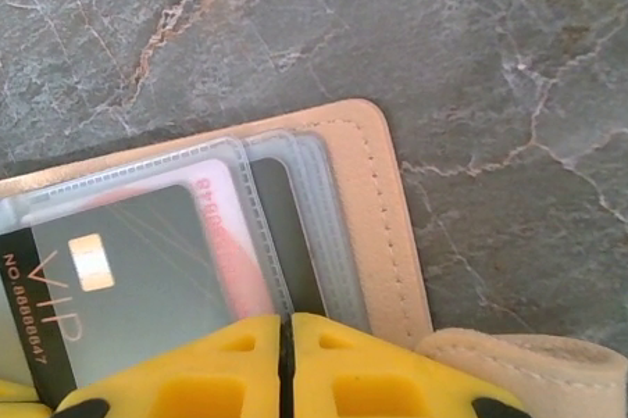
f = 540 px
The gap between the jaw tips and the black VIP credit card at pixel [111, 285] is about 0.039 m.
